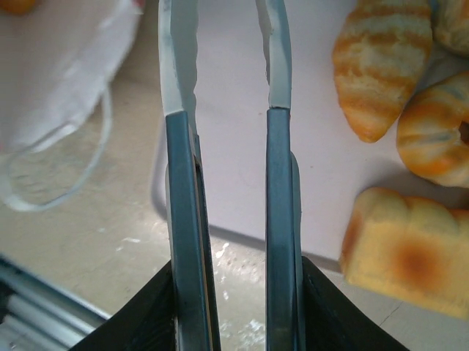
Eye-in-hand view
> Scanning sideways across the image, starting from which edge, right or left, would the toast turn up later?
left
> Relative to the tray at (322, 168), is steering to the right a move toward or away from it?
toward
